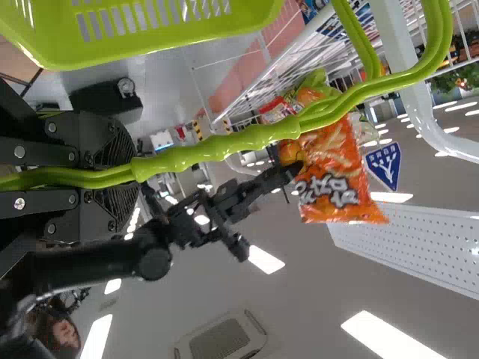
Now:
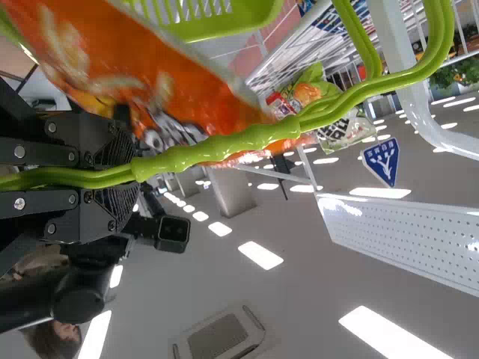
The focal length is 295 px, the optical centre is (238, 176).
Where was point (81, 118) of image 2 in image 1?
on the gripper
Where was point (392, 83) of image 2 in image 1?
moved
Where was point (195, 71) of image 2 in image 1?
moved
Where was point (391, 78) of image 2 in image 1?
moved
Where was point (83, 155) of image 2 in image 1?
on the gripper
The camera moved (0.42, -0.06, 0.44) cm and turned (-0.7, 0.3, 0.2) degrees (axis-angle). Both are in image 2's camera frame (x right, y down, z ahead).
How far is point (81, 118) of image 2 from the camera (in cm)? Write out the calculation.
Same point in image 1: it moves with the camera, so can't triangulate
Estimated depth ≈ 12.7 cm
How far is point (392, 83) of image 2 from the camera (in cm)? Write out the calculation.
Same point in image 1: it moved, so can't triangulate
Estimated depth ≈ 13.8 cm
